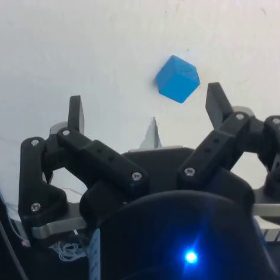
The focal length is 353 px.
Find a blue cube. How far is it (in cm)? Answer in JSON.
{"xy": [178, 78], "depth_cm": 57.1}
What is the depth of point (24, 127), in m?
0.726
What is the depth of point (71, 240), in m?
1.015
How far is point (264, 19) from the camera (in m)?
0.550
